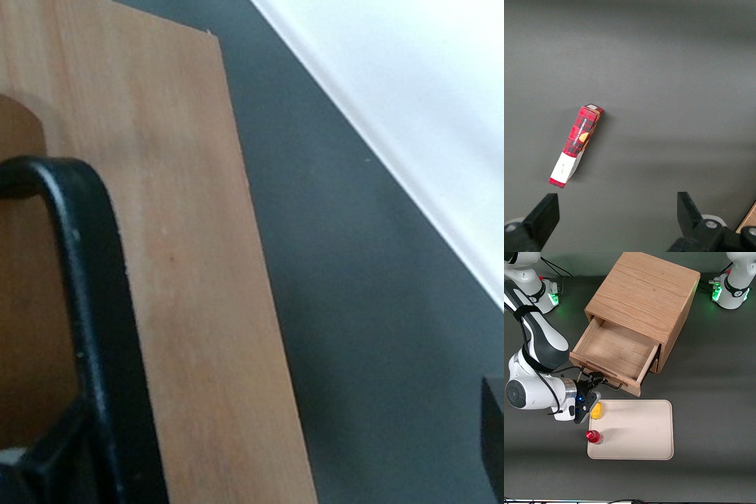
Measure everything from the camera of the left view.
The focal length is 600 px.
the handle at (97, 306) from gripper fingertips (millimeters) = 60
